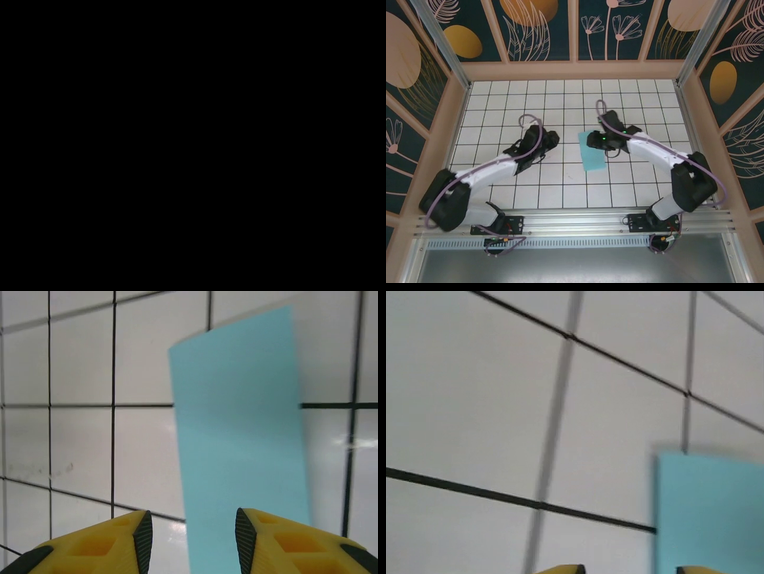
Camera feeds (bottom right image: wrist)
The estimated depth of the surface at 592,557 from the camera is 8.8 inches.
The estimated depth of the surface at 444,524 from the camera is 7.4 inches.
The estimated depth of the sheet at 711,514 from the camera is 11.0 inches.
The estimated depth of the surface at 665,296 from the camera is 11.9 inches.
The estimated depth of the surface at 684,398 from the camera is 11.4 inches.
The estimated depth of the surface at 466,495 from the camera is 7.7 inches.
